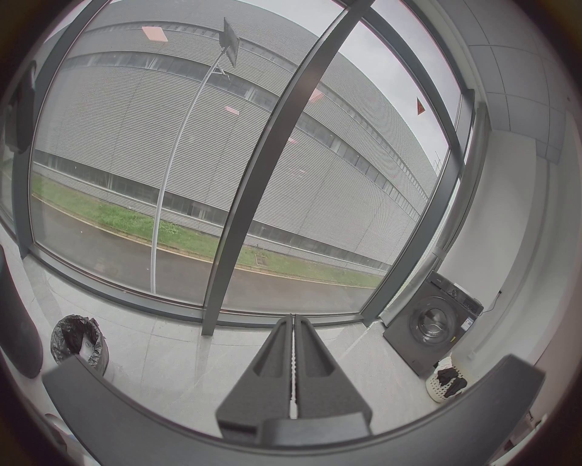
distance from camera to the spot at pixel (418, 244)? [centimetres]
129.8 cm
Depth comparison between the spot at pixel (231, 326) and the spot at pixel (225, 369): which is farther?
The spot at pixel (231, 326)
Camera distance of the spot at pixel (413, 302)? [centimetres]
119.6 cm
